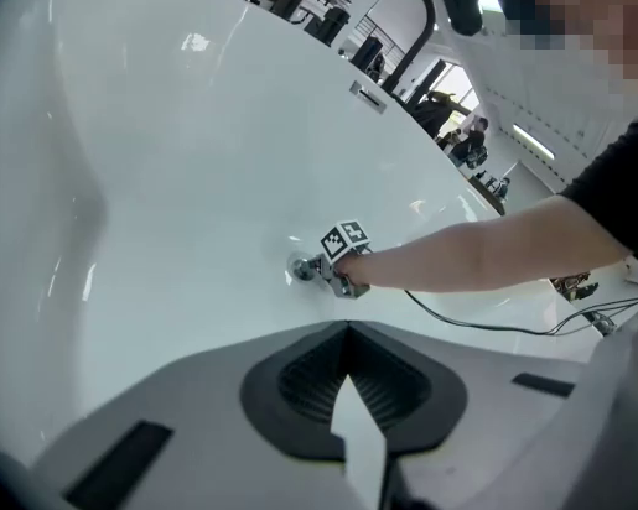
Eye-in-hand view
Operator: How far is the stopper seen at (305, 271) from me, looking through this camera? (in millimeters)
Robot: I'd say 491 millimetres.
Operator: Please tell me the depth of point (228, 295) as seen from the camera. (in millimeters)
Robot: Depth: 384 millimetres.
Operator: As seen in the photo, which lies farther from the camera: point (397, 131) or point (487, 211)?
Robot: Point (487, 211) lies farther out.
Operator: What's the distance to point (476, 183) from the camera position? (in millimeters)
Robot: Approximately 1350 millimetres.
